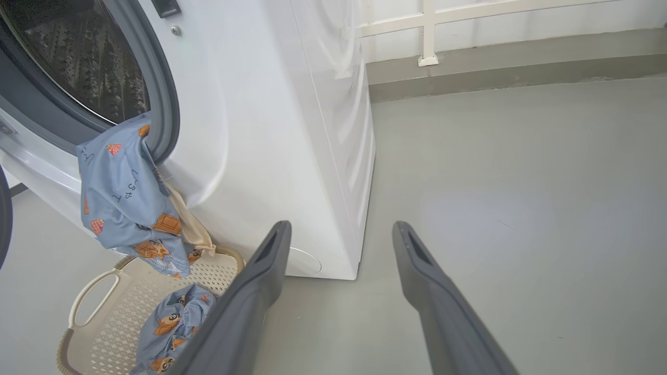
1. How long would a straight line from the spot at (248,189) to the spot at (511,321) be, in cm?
Somewhere around 43.8 cm.
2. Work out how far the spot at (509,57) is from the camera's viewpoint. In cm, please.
It's roughly 85.4 cm from the lens.
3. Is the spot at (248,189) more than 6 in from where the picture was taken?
yes
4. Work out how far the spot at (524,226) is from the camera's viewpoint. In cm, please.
Somewhere near 49.2 cm.
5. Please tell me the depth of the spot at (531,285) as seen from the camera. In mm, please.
Estimated at 413 mm.
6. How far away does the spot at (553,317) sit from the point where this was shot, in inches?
Close to 14.7 in.
